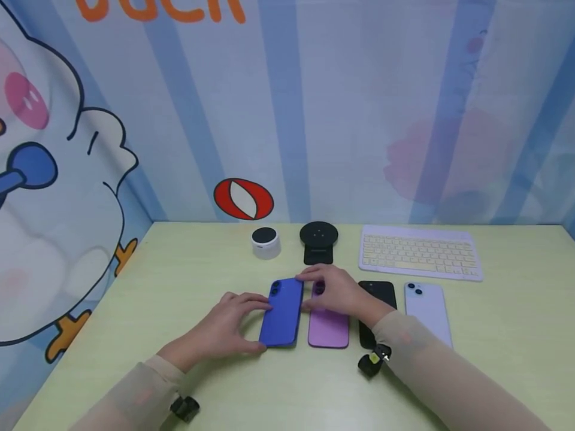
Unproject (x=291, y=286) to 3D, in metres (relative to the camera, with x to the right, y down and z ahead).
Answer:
(0.009, 0.152, 0.604)

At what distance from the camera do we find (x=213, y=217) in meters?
0.795

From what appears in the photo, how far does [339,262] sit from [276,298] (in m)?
0.164

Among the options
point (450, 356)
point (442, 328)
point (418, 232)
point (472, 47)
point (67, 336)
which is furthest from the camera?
point (418, 232)

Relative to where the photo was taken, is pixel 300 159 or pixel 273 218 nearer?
pixel 300 159

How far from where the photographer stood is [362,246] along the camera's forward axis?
2.251ft

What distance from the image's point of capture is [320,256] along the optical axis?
68.1 centimetres

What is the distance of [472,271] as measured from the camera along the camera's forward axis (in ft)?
1.986

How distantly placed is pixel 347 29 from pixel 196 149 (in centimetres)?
37.2

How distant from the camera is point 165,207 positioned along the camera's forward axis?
796mm

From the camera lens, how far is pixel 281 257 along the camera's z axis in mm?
695

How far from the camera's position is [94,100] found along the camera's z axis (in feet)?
1.981

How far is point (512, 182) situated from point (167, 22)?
71.6cm

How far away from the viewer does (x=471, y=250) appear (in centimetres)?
64.8

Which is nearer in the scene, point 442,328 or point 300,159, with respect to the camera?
point 442,328

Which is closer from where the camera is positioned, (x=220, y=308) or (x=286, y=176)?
(x=220, y=308)

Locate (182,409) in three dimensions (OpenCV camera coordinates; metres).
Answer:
(-0.145, 0.297, 0.440)

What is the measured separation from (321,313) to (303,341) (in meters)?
0.063

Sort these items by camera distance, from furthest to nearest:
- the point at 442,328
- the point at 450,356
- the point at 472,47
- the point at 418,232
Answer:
the point at 418,232 > the point at 442,328 > the point at 472,47 > the point at 450,356

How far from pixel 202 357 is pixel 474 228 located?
0.647 metres

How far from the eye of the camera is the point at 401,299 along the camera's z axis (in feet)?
1.886

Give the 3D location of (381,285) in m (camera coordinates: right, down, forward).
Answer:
(0.185, 0.153, 0.600)

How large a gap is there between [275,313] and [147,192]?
1.473 feet
